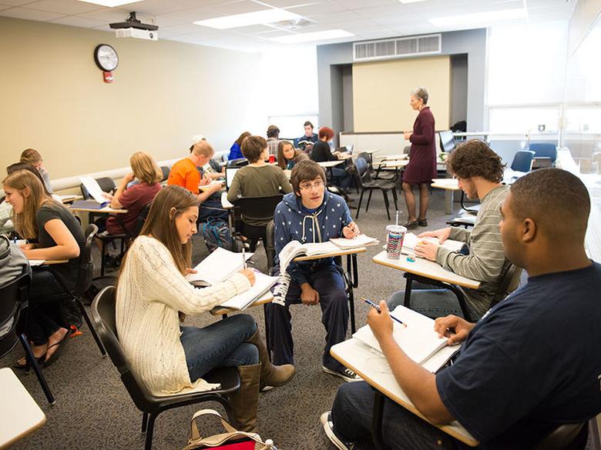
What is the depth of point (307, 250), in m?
2.373
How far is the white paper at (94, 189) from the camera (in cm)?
482.8
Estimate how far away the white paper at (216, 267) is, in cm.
218.4
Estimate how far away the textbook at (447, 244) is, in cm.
250.6
